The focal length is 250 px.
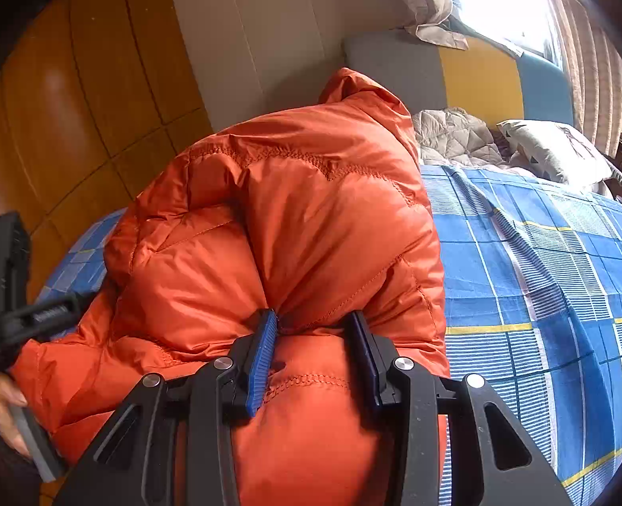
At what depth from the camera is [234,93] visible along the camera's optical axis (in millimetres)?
1213

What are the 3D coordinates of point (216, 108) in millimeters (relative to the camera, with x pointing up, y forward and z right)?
(930, 1302, -609)

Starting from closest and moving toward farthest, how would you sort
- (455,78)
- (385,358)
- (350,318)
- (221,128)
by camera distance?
(385,358) → (350,318) → (455,78) → (221,128)

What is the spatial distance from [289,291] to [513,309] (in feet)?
0.700

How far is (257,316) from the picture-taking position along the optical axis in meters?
0.110

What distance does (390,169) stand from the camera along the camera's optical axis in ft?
0.385

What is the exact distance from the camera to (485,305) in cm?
18.4

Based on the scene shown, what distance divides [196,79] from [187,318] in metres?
1.701

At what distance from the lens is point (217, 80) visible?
115.9 centimetres

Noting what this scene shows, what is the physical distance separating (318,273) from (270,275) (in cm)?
2.3

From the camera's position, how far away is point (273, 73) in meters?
1.092

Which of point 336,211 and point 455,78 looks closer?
point 336,211

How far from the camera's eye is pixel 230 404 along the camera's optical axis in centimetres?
6.0

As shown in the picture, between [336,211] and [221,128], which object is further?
[221,128]

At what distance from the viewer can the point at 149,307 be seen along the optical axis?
3.76 inches

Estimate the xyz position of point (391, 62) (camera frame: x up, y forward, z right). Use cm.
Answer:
(74.4, 70.7, 31.0)

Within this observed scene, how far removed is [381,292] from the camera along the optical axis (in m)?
0.106

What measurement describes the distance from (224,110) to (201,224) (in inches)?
61.72

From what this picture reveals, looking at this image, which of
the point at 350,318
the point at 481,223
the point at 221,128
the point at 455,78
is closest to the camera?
the point at 350,318

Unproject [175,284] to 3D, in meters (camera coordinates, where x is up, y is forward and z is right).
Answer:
(-0.014, 0.100, -0.062)

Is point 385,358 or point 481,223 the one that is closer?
point 385,358

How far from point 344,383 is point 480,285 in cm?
19.6

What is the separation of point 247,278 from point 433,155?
2.425 ft
